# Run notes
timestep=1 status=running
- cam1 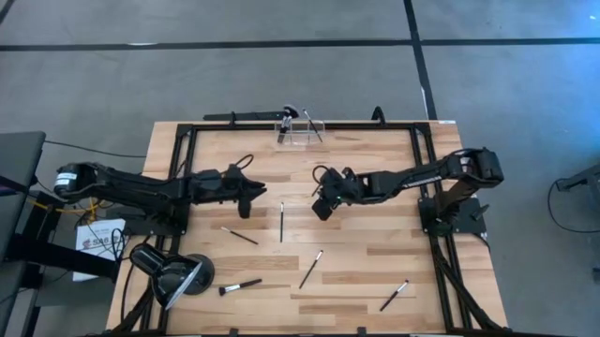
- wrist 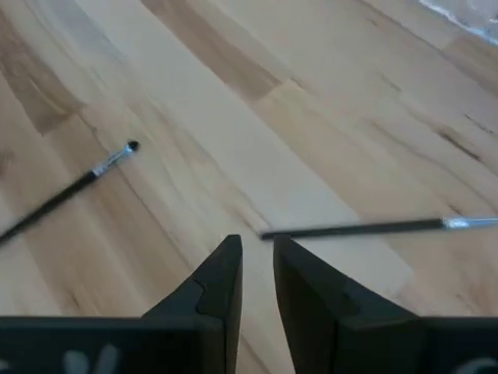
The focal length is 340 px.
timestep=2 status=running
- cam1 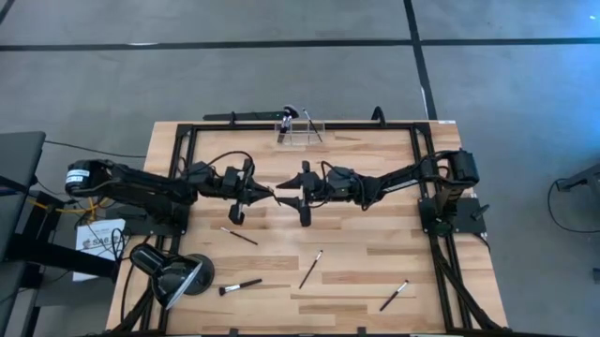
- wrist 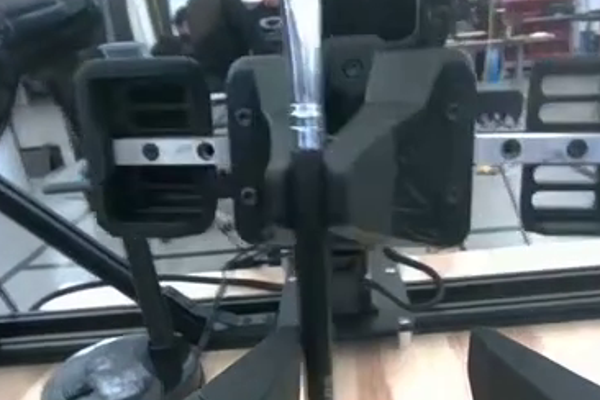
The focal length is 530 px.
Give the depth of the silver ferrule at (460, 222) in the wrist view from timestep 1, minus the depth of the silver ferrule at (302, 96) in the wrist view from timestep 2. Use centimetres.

7.9cm

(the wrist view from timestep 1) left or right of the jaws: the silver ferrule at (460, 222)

Right

